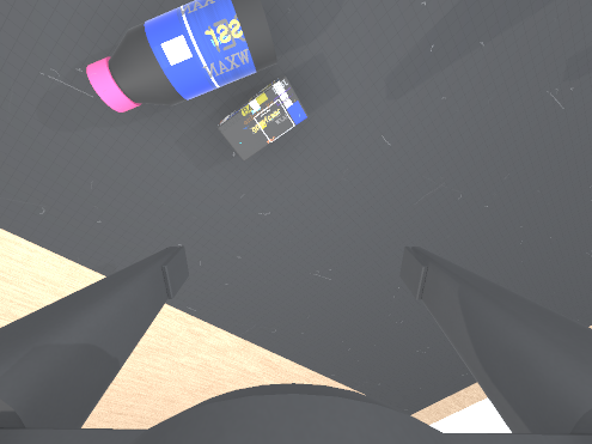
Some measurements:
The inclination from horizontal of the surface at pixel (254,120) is 0°.
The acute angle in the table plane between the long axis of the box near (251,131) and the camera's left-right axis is 32°.
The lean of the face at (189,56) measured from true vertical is 83°.
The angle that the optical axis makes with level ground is 56°.
